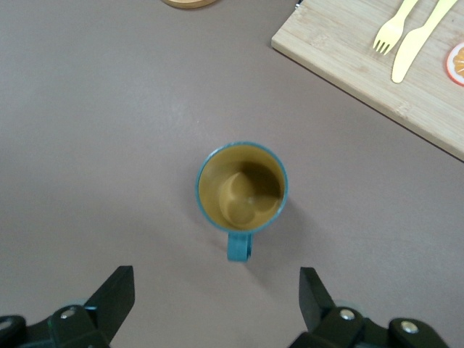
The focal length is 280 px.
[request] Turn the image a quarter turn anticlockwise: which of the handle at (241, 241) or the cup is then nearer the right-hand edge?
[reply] the handle
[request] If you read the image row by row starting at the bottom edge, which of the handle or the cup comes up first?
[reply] the handle
